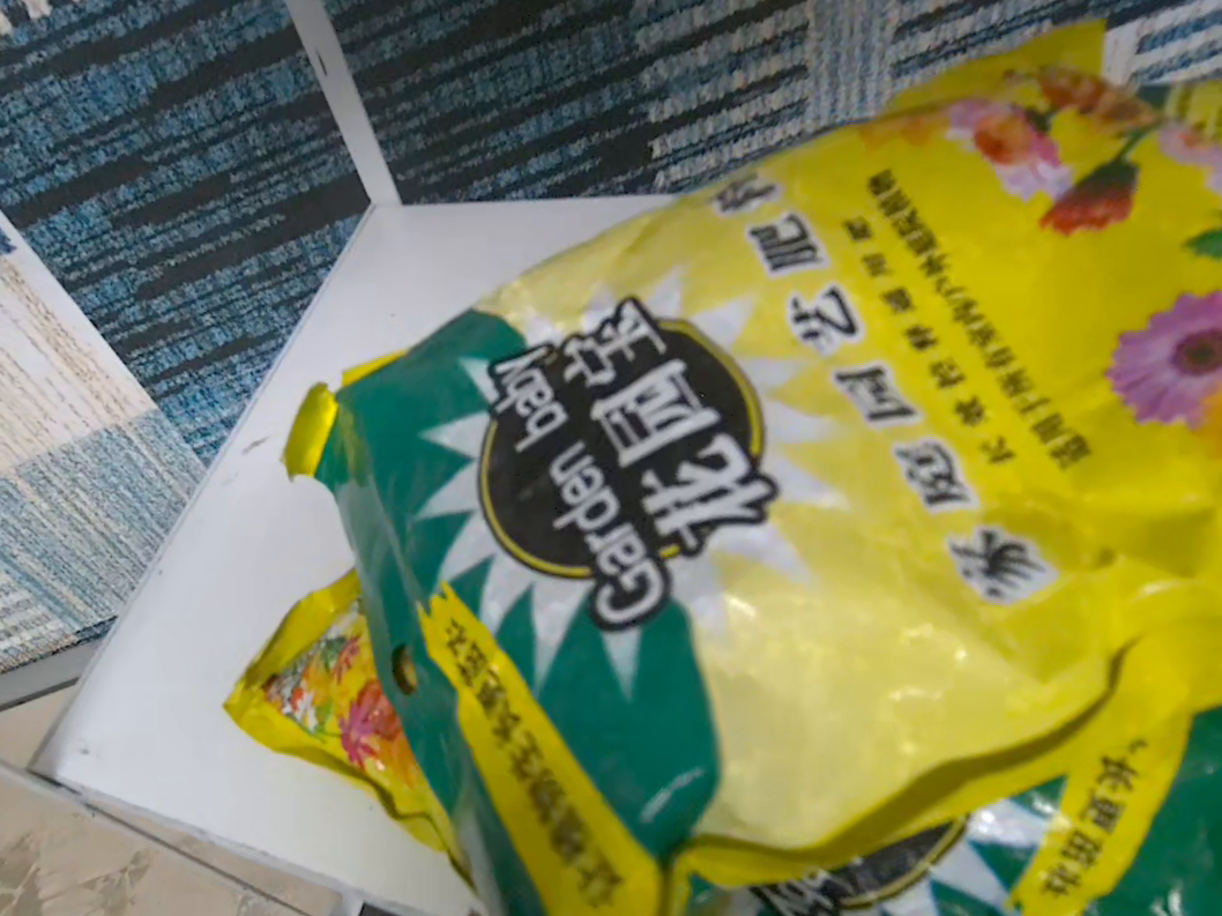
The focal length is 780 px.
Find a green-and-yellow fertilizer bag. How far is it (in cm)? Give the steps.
Position in the image: (998, 436)
Endpoints: (769, 157), (1113, 758)
Span in the image = √((1113 − 769)² + (758 − 157)²) = 692 px
Physical span ≈ 9.0 cm
Distance from the camera = focal length × physical span / span in the image = 780 × 9.0 / 692 = 10.1 cm
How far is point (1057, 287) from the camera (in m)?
0.104
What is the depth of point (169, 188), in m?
0.314
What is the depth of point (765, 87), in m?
0.328
